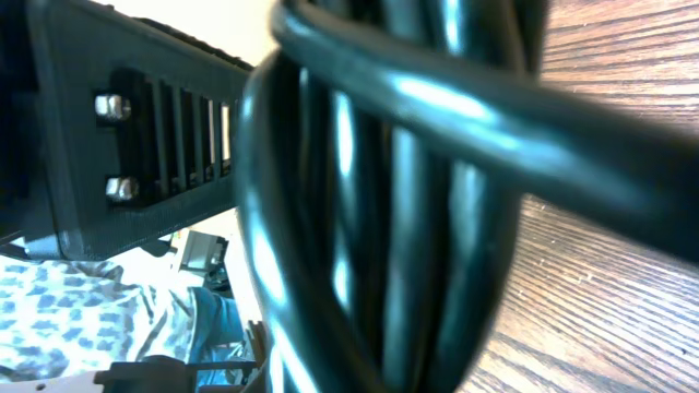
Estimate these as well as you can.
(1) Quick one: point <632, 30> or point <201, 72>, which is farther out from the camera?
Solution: point <632, 30>
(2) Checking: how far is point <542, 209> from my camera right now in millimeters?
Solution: about 175 millimetres
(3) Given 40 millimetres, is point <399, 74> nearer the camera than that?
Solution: no
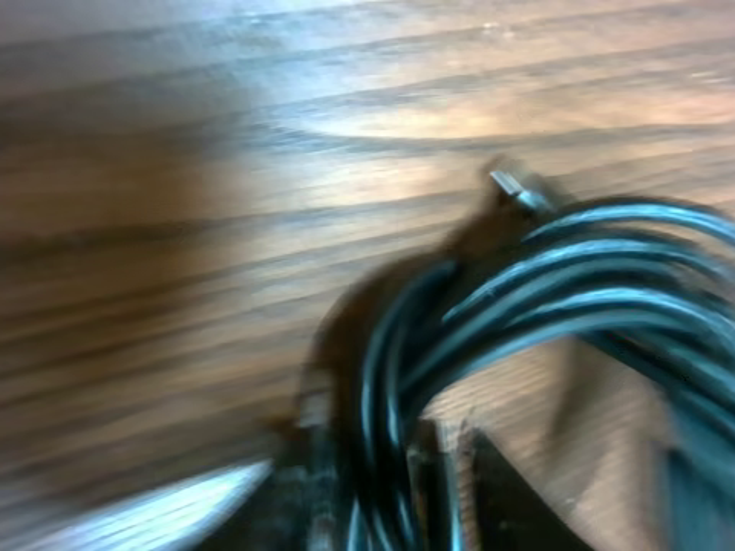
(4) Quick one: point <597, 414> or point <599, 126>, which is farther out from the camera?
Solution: point <597, 414>
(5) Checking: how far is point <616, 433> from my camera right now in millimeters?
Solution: about 146 millimetres
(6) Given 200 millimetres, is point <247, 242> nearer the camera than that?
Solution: yes
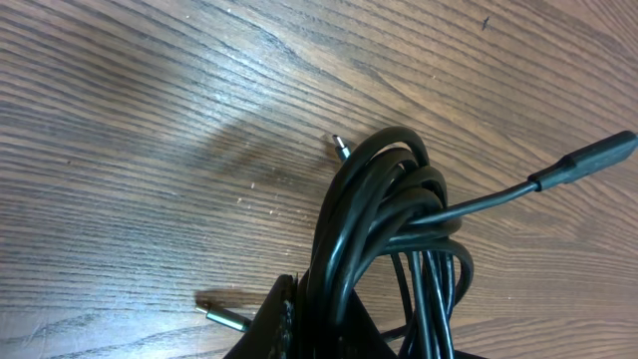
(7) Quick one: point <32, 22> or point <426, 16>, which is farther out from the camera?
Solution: point <426, 16>
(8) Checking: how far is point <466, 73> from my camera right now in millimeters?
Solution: about 227 millimetres
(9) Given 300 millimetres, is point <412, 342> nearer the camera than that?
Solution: yes
